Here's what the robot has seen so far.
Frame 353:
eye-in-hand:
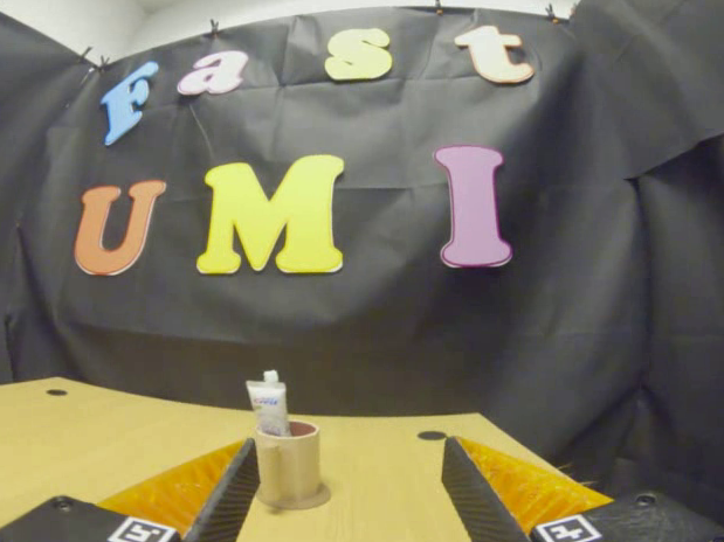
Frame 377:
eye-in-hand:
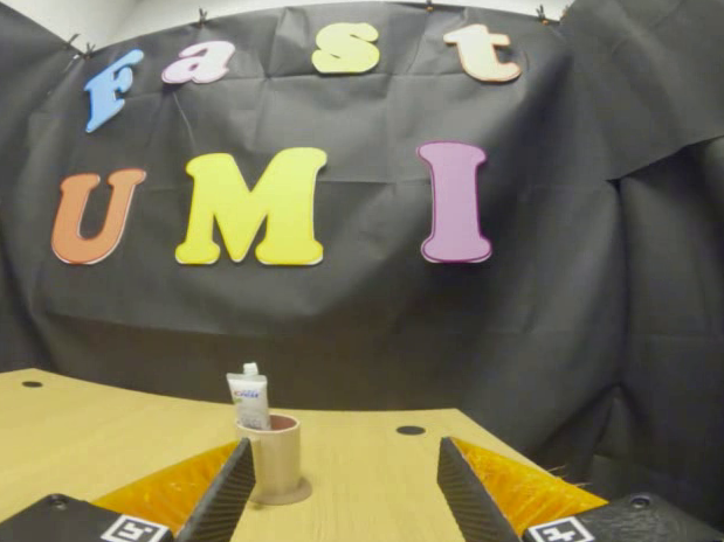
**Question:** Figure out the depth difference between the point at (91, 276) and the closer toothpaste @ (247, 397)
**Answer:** 422 millimeters

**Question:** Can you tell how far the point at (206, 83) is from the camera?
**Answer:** 938 millimeters

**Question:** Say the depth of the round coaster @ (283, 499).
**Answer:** 360 millimeters

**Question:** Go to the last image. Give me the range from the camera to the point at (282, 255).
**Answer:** 805 millimeters

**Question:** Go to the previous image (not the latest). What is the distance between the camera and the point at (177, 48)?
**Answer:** 1078 millimeters

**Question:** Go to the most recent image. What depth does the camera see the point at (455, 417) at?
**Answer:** 705 millimeters

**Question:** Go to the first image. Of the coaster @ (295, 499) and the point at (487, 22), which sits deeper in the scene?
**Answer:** the point at (487, 22)

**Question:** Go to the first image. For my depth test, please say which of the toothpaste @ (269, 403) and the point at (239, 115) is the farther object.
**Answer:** the point at (239, 115)

